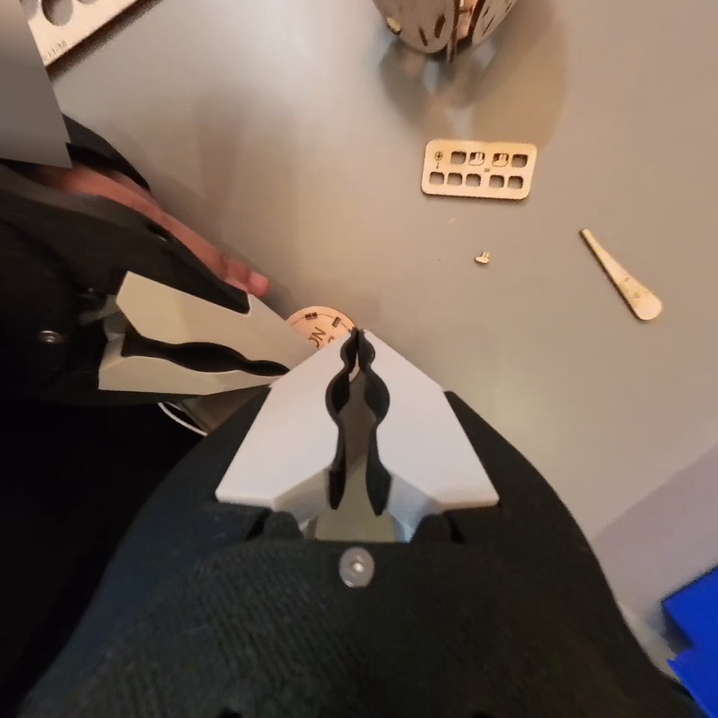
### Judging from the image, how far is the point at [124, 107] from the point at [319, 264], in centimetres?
around 13.6 cm

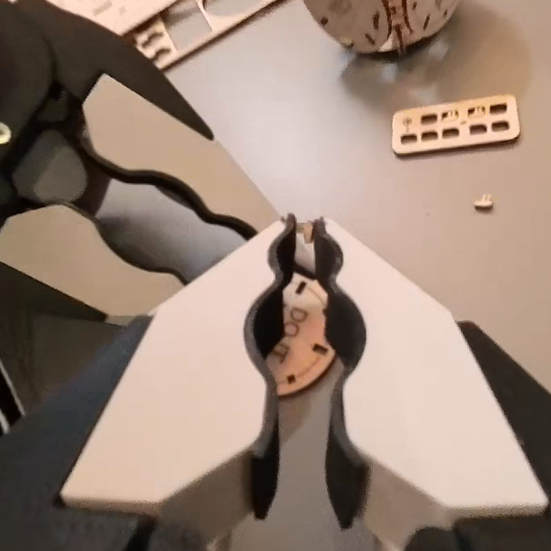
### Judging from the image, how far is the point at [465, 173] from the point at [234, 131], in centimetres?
around 12.4 cm

